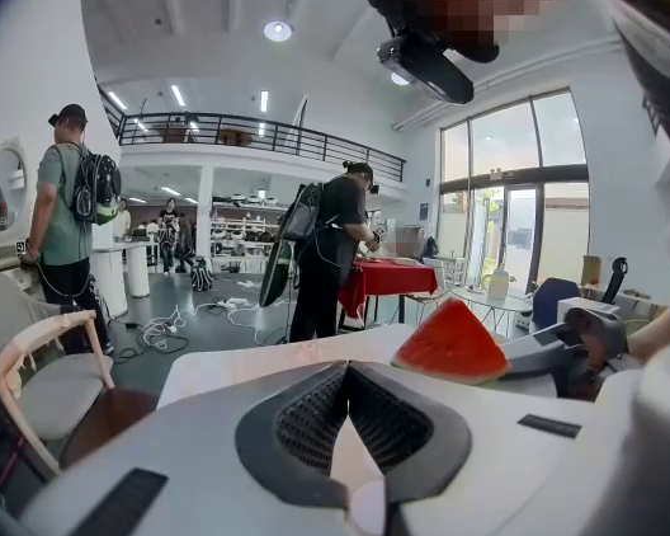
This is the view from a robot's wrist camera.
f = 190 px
Input: At what distance from the camera does the watermelon at (x=452, y=346) appear? In metres, please. Number only.
Output: 0.11
Input: For this image, is the camera closer to pixel (x=451, y=247) or not, when compared with pixel (x=298, y=248)? Yes or no?
Output: No.
Input: For this image, determine the depth of pixel (x=499, y=382). In metres, please. Number only.
Output: 0.10
Input: please estimate depth for pixel (x=193, y=179)
In metres, please. Number only.
Output: 4.24
Input: Estimate the distance from the camera to pixel (x=277, y=98). In metres, please. Number only.
Output: 4.43
Input: What's the z-distance of pixel (x=490, y=175) from the camera? In metres, please. Number only.
Output: 3.24
Input: how far away is pixel (x=344, y=113) from the camera in this shot
In metres, please. Number only.
Output: 4.44
